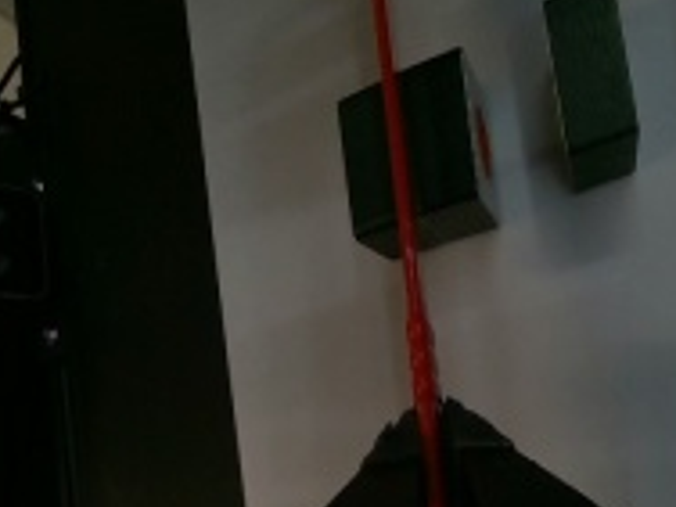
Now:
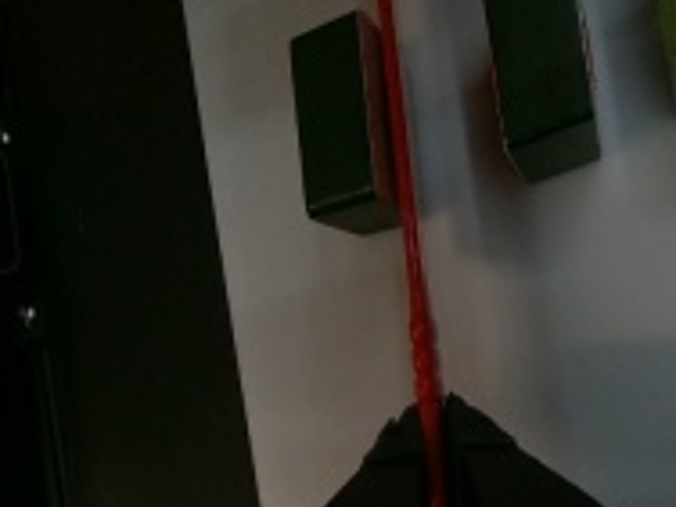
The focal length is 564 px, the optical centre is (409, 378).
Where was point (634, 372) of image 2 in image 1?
[530, 390]
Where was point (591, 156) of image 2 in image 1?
[493, 224]
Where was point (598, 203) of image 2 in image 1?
[501, 260]
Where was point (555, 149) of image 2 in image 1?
[459, 218]
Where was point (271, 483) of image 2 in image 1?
[245, 489]
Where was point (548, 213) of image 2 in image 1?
[464, 268]
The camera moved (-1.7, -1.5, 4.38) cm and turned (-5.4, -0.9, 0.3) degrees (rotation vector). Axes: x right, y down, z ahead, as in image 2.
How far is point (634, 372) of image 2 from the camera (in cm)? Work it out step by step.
Match in image 1: (530, 390)
Lens distortion: small
Without the rotation = (530, 390) rotated by (5.4, 0.9, -0.3) degrees = (540, 336)
Disparity in x = 540 - 634 = -94 px
Pixels from centre = 540 - 409 = 131 px
Depth = (focal length · move right - pixels from centre · move ahead) / disparity = (564 · (-1.7) - 131 · 4.38) / (-94) = (-958.8 - 573.78) / (-94) = -1532.58 / (-94) = 16.3 cm
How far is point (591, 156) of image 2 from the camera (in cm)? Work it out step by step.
Match in image 1: (493, 224)
Lens distortion: small, but non-square pixels can throw off triangulation
Depth by eye ≈ 15.5 cm
